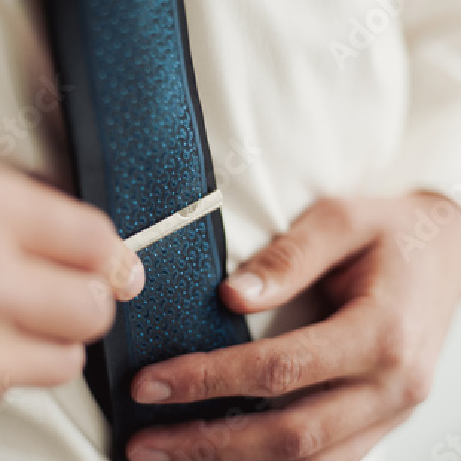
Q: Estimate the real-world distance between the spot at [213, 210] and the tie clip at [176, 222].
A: 2.1 cm
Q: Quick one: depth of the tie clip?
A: 31.4 cm
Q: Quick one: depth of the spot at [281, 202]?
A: 38.5 cm
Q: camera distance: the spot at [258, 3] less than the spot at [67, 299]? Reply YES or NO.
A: NO
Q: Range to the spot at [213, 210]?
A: 32.9 cm
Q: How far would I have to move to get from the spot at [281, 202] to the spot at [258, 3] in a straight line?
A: 9.1 cm
